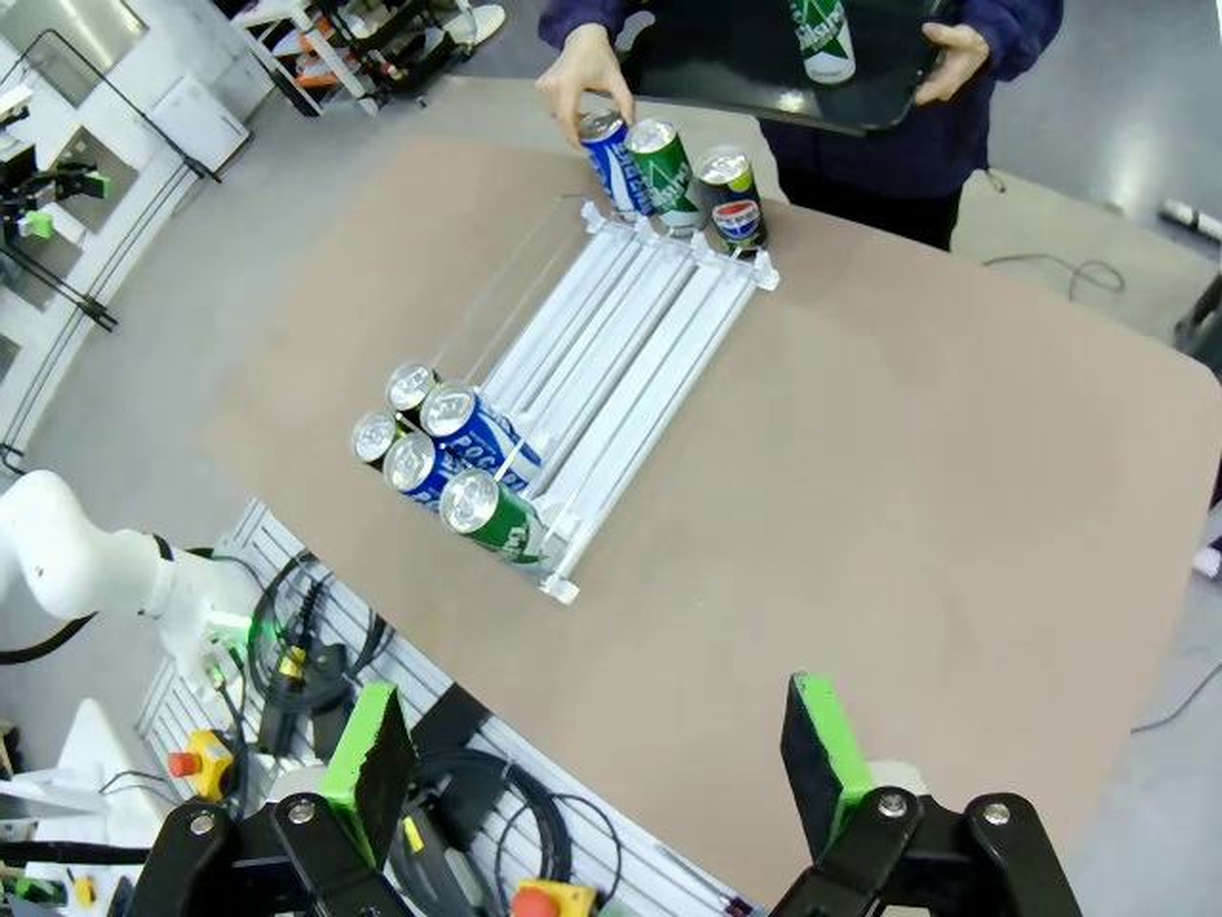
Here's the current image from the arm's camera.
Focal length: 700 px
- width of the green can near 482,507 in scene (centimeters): 5
